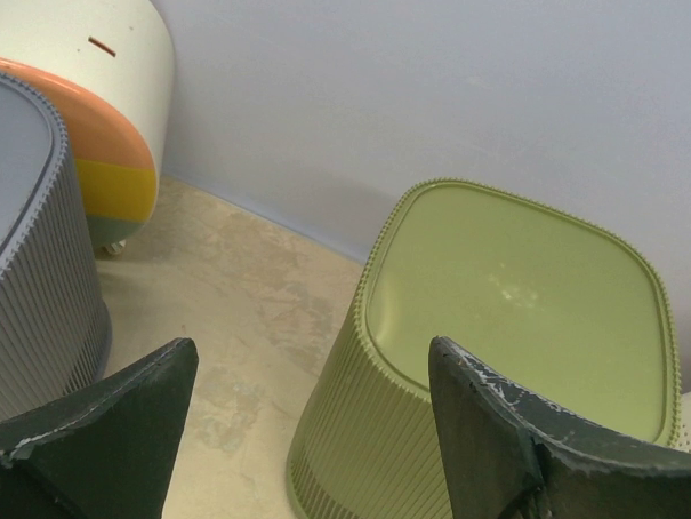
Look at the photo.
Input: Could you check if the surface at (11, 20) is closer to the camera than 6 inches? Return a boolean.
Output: false
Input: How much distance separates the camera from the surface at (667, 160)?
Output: 19.4 inches
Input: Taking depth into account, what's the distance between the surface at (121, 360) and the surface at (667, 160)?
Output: 23.4 inches
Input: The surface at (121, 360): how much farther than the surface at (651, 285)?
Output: 6.6 inches
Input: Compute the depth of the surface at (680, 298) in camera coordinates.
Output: 25.0 inches
